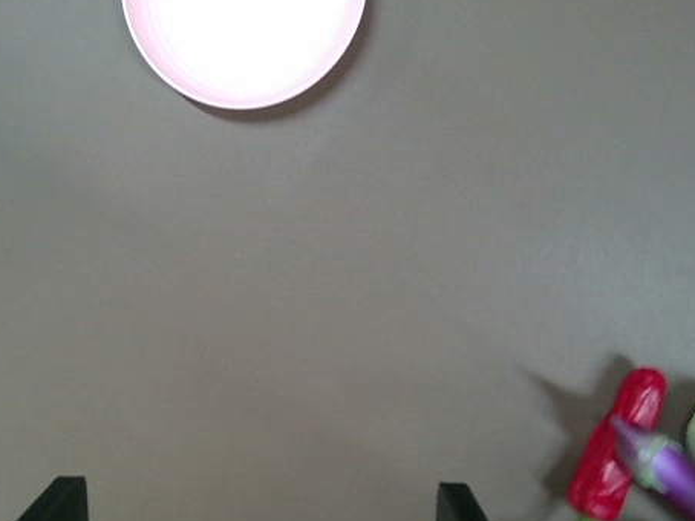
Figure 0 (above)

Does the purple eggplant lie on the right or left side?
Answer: right
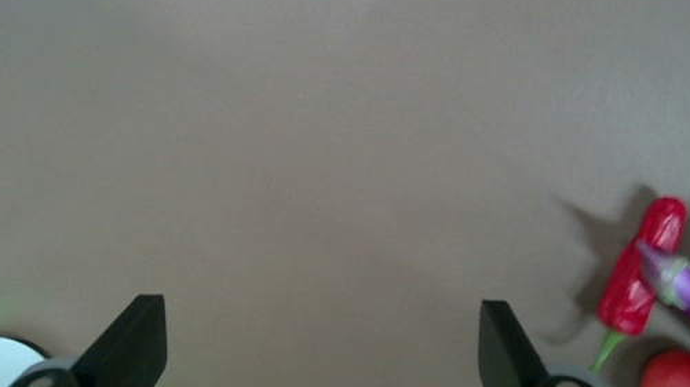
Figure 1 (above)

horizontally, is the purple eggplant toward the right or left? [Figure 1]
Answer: right
